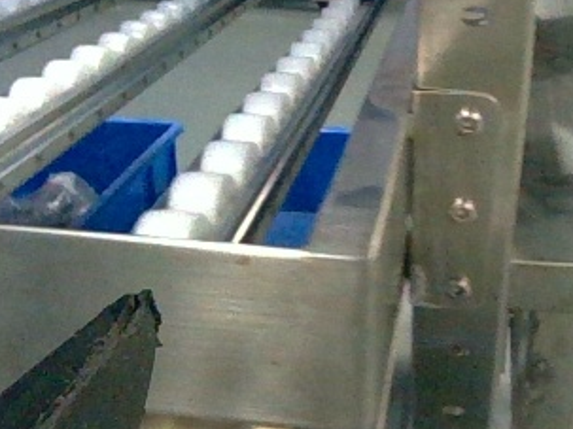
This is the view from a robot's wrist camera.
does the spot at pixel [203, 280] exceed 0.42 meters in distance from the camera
no
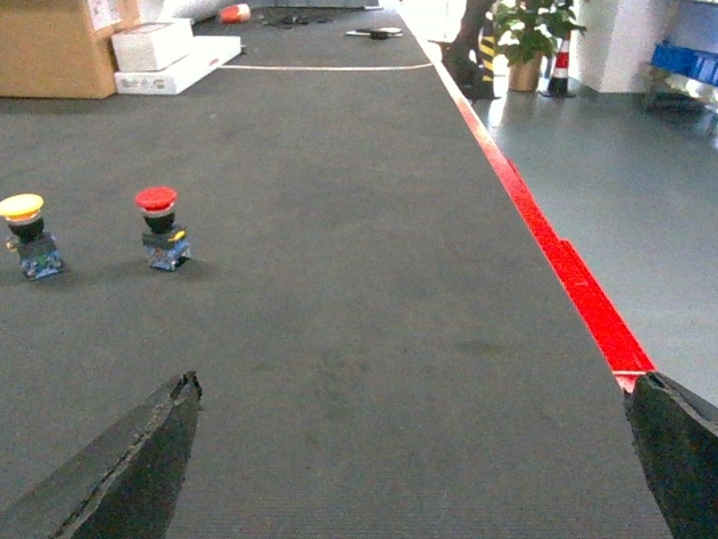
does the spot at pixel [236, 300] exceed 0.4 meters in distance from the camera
yes
